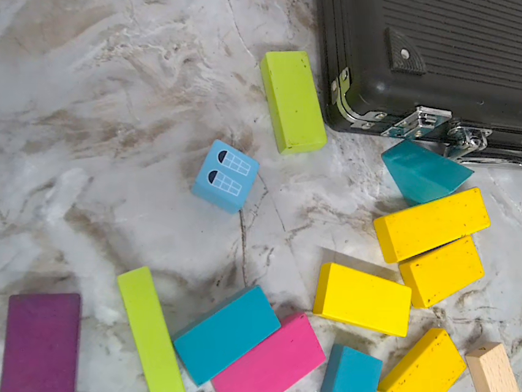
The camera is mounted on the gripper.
Question: The light-blue cube seen at 225,180 less wide than 0.05 m? Write 1 for yes and 0 for no.
Answer: 1

Question: Taking depth into account, what's the distance between the light-blue cube seen at 225,180 and the yellow bar seen at 429,369? I need it in meters.
Answer: 0.169

Question: Give me the depth of the light-blue cube seen at 225,180. I need it in meters.
Answer: 0.229

